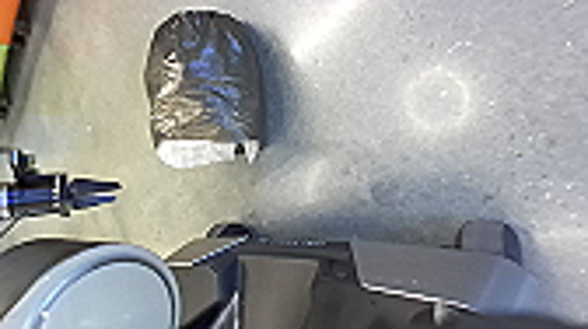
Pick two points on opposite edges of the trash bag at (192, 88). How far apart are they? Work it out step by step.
Physical span: about 23.3 cm
Edges: (149, 92), (257, 84)
Span in the image = sqrt((257 - 149)^2 + (92 - 84)^2) = 108 px
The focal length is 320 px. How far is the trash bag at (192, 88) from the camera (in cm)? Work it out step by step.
Depth = focal length * physical span / span in the image = 320 * 23.3 / 108 = 69.0 cm
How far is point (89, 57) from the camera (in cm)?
127.7
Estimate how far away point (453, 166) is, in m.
0.552
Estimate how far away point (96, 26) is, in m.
1.211
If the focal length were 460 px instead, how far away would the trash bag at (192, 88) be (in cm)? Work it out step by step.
Depth = focal length * physical span / span in the image = 460 * 23.3 / 108 = 99.2 cm
